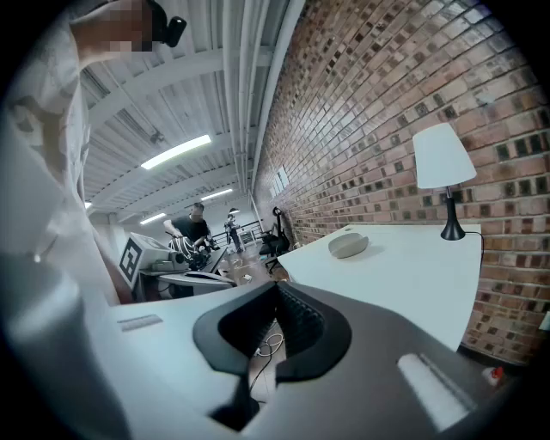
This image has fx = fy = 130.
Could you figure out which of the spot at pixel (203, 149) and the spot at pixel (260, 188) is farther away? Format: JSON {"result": "spot at pixel (260, 188)"}
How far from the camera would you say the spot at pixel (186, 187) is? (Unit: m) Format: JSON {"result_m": 3.53}
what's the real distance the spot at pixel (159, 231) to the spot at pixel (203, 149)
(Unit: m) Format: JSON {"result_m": 3.45}
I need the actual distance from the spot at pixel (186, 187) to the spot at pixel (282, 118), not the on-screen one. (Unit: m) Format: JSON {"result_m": 3.71}
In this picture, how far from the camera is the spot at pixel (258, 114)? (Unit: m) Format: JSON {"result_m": 1.96}
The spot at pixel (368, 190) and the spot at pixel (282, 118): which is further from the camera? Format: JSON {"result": "spot at pixel (282, 118)"}
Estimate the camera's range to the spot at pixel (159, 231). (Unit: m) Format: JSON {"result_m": 3.59}
